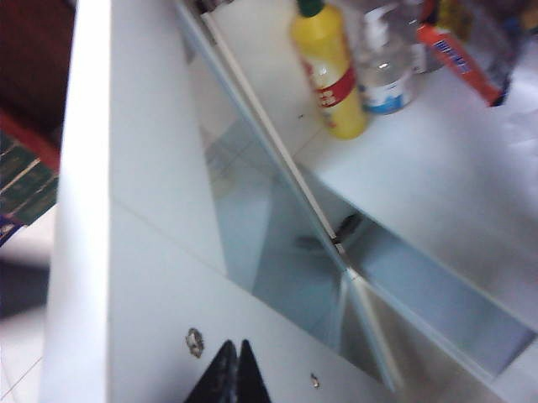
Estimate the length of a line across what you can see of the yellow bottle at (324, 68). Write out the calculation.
Physical size ~ 5.4 cm
Opposite edges: (306, 73), (351, 63)
Size in the image = sqrt((351 - 306)**2 + (73 - 63)**2) = 46 px
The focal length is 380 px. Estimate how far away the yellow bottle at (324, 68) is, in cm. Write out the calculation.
Depth = focal length * physical size / size in the image = 380 * 5.4 / 46 = 44.6 cm
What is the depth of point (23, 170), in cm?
149.2
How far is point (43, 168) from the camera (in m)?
1.533
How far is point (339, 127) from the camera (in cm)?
54.6
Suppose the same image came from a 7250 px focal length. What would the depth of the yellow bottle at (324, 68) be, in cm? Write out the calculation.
Depth = focal length * physical size / size in the image = 7250 * 5.4 / 46 = 851.1 cm
